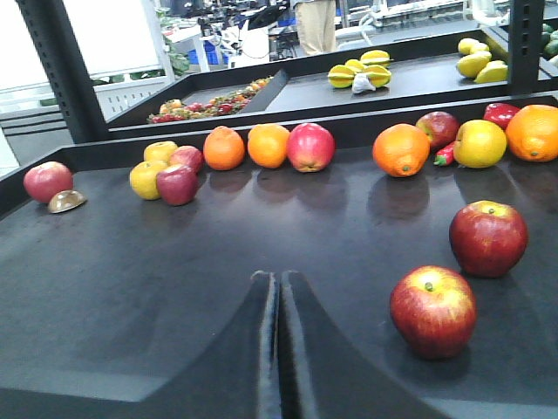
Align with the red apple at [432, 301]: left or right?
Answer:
right
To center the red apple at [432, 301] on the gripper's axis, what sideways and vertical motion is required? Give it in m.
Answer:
0.138 meters to the right; 0.149 meters down
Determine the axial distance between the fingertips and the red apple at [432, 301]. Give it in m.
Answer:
0.216 meters
